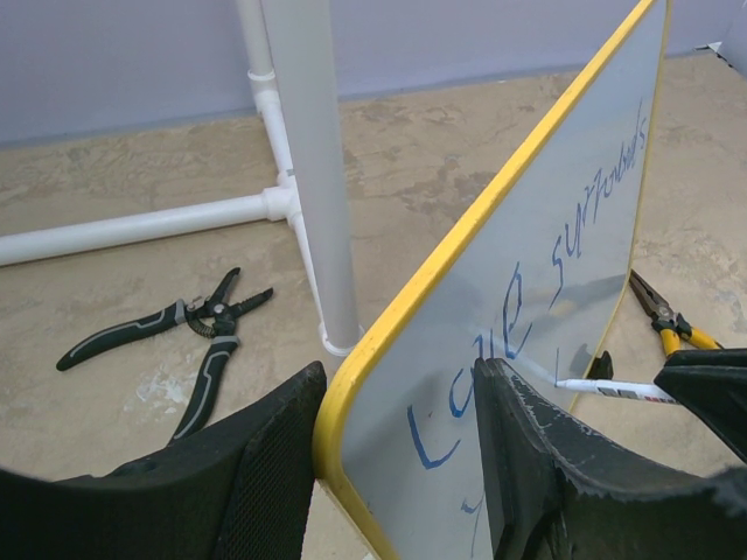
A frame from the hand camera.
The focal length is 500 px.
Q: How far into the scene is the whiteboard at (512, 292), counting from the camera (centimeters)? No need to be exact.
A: 21
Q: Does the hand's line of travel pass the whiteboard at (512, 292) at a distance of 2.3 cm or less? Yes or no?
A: No.
